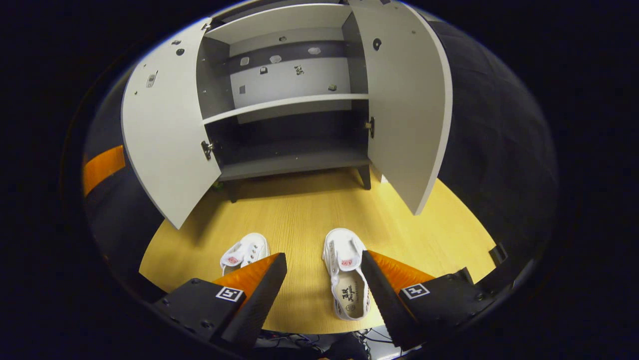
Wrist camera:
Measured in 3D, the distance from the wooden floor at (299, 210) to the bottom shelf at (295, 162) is sixteen centimetres.
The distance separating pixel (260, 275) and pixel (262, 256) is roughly twenty-two centimetres.
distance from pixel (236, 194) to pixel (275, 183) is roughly sixteen centimetres
